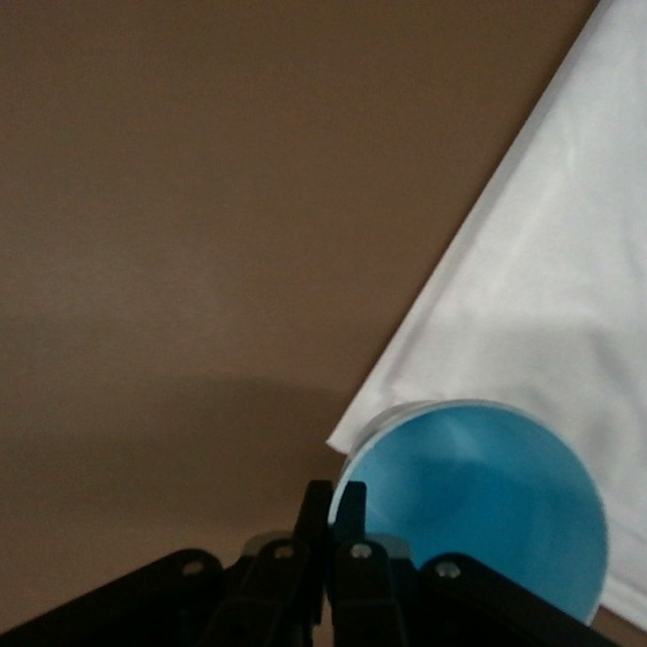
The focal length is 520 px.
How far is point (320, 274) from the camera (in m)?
0.27
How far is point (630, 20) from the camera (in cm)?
28.2
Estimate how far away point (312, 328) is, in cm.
27.2
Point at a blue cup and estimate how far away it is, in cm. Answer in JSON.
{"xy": [467, 477], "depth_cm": 21.0}
